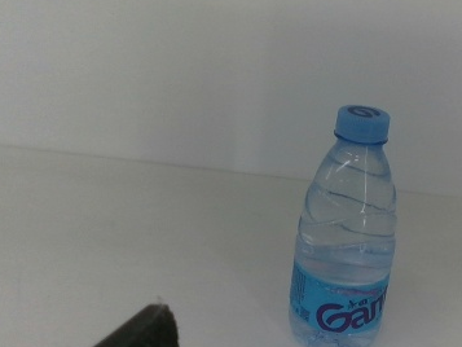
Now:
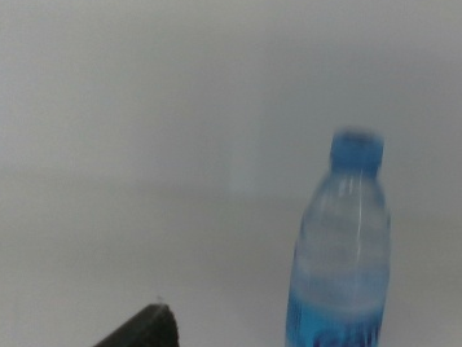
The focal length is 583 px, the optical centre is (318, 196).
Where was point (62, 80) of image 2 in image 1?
[67, 54]
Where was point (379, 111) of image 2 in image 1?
[385, 87]
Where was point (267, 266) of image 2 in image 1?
[272, 240]
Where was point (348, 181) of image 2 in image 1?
[354, 155]
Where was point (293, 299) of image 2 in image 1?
[297, 272]
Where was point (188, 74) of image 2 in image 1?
[193, 48]
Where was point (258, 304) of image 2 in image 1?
[263, 277]
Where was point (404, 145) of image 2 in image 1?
[409, 121]
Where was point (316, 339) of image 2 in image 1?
[320, 311]
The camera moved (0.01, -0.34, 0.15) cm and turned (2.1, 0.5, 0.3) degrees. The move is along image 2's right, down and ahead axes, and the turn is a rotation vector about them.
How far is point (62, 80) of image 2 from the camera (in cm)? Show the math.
Match in image 1: (67, 54)
Lens distortion: small
With the camera's turn undone = (67, 54) rotated by (-2.1, -0.5, -0.3) degrees = (62, 77)
Shift in y = 77 − 80 = -3 px, too small to triangulate
Depth ≈ 60.0 cm
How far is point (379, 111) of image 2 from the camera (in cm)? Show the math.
Match in image 1: (385, 87)
Lens distortion: small
With the camera's turn undone = (385, 87) rotated by (-2.1, -0.5, -0.3) degrees = (379, 109)
Shift in y = 109 − 111 = -2 px, too small to triangulate
Depth ≈ 61.0 cm
